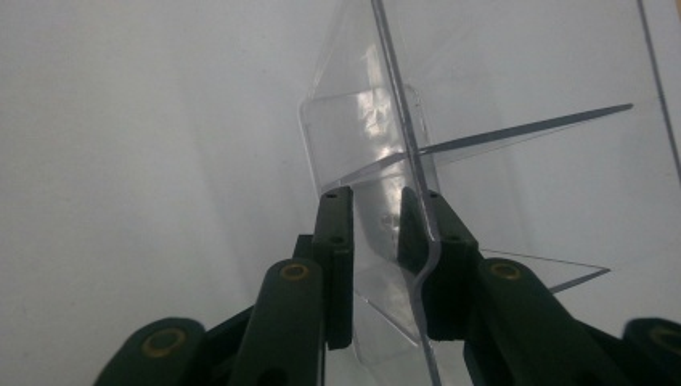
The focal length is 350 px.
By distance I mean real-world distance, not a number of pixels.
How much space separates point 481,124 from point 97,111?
7.00 inches

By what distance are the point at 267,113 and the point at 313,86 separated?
26 millimetres

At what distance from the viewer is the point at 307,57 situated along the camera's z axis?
0.534 ft

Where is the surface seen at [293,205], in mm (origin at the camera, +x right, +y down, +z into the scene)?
(-21, 6, 157)

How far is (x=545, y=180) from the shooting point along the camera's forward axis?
19.1 cm

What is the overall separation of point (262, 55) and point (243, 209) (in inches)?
2.76

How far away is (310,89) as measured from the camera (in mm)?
163

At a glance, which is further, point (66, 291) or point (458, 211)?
point (458, 211)

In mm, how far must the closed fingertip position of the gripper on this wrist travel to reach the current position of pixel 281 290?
53

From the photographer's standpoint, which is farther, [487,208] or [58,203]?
[487,208]

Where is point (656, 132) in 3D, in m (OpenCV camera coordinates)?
(0.195, -0.037, 0.214)

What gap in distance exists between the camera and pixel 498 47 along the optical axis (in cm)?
19.0

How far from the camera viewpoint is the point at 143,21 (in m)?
0.147

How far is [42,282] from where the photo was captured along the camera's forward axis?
0.430 feet

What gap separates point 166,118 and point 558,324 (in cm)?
15.0

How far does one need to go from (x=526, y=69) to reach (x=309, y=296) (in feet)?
0.629

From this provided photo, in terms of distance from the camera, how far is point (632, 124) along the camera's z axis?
0.210m

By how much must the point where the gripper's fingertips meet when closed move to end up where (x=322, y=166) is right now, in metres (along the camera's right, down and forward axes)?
(-0.017, -0.018, 0.044)

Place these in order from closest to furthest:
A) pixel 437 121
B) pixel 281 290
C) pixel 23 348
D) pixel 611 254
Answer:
1. pixel 281 290
2. pixel 23 348
3. pixel 437 121
4. pixel 611 254

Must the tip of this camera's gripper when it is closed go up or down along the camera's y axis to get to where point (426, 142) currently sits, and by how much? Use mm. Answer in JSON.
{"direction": "up", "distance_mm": 32}

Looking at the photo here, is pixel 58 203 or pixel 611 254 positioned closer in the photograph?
pixel 58 203

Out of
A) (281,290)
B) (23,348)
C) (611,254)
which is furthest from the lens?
(611,254)

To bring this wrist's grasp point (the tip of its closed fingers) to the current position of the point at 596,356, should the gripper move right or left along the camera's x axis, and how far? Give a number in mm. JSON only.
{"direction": "right", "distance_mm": 28}

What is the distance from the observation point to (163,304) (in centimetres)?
14.1

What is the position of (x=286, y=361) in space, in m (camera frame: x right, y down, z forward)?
(-0.007, 0.023, 0.049)

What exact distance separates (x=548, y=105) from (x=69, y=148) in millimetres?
233

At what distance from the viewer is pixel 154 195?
0.143m
